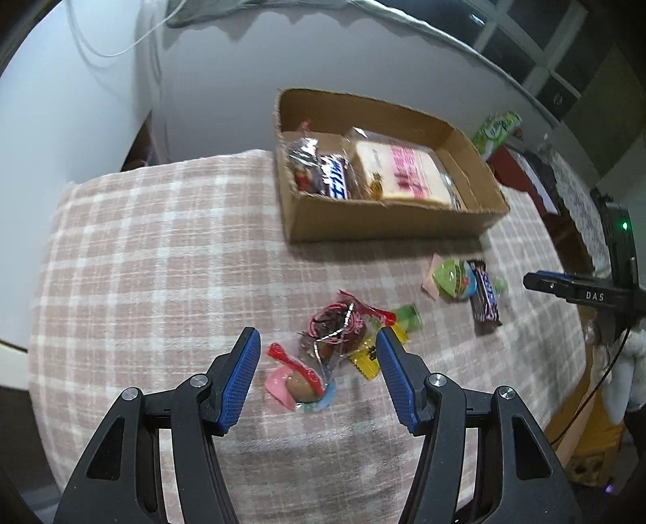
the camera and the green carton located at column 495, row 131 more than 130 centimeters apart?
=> no
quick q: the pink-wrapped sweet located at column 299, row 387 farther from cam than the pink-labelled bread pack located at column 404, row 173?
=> no
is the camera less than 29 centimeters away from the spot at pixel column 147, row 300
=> yes
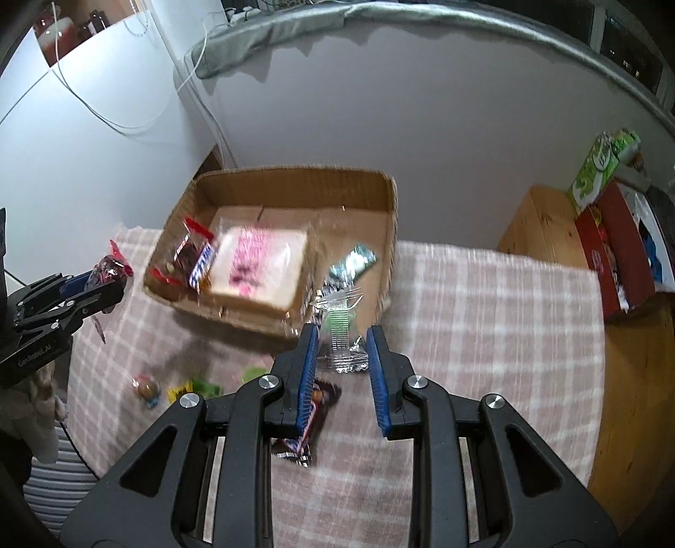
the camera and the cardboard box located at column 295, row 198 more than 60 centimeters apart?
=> no
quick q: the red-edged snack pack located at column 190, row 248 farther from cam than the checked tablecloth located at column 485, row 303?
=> yes
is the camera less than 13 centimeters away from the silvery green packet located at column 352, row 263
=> no
